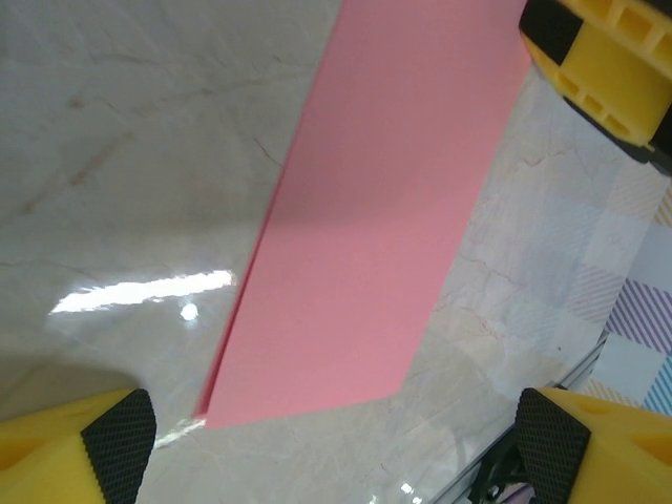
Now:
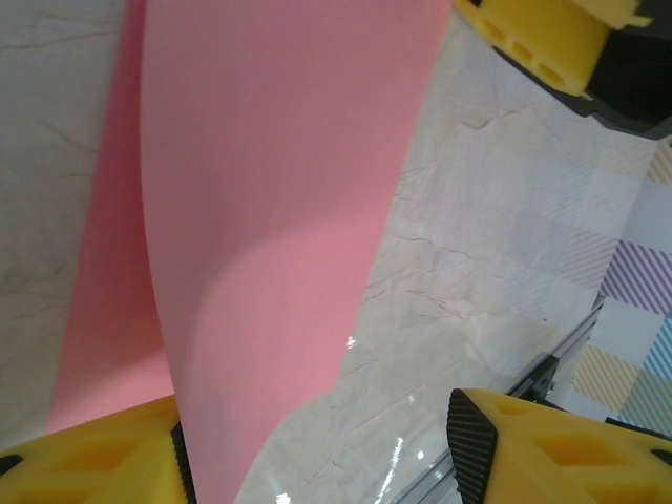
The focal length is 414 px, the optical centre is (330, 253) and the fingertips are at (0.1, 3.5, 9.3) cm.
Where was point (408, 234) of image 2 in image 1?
[470, 255]
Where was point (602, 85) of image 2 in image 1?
[662, 139]
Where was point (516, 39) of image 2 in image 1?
[588, 93]
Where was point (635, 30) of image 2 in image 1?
out of view
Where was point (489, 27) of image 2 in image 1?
[564, 81]
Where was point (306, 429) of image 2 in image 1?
[368, 429]
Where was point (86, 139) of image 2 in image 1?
[277, 155]
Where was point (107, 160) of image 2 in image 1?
[286, 173]
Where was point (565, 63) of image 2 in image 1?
[633, 117]
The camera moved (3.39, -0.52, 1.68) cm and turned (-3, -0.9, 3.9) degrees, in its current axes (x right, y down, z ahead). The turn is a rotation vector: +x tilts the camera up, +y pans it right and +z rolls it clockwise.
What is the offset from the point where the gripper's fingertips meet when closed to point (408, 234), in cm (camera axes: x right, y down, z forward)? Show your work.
Same point in image 1: (470, 255)
Lens distortion: small
Without the rotation = (470, 255) rotated by (3, 0.9, -3.9) degrees = (477, 223)
Disparity in x = 477 − 408 = 69 px
Pixels from centre = 477 − 330 = 147 px
Depth = (focal length × move right − pixels from centre × move ahead) ÷ disparity = (414 × 3.39 − 147 × 1.68) ÷ 69 = (1403.46 − 246.96) ÷ 69 = 1156.5 ÷ 69 = 16.8 cm
Right of the camera = (x − centre x) × depth ÷ focal length = (408 − 330) × 16.8 ÷ 414 = 3.2 cm
Down from the camera = (y − centre y) × depth ÷ focal length = (234 − 253) × 16.8 ÷ 414 = -0.8 cm
From the fingertips = (right, down, depth) − fingertips = (3.2, -0.8, 16.8) − (0.1, 3.5, 9.3) = (3.1, -4.3, 7.5) cm
Between the fingers? no
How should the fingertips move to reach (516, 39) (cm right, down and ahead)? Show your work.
Same point in image 1: (588, 93)
Lens distortion: small
Without the rotation = (588, 93) rotated by (3, 0.9, -3.9) degrees = (591, 48)
Disparity in x = 591 − 516 = 75 px
Pixels from centre = 591 − 330 = 261 px
Depth = (focal length × move right − pixels from centre × move ahead) ÷ disparity = (414 × 3.39 − 261 × 1.68) ÷ 75 = (1403.46 − 438.48) ÷ 75 = 964.98 ÷ 75 = 12.9 cm
Right of the camera = (x − centre x) × depth ÷ focal length = (516 − 330) × 12.9 ÷ 414 = 5.8 cm
Down from the camera = (y − centre y) × depth ÷ focal length = (39 − 253) × 12.9 ÷ 414 = -6.7 cm
From the fingertips = (right, down, depth) − fingertips = (5.8, -6.7, 12.9) − (0.1, 3.5, 9.3) = (5.7, -10.2, 3.6) cm
Between the fingers? no
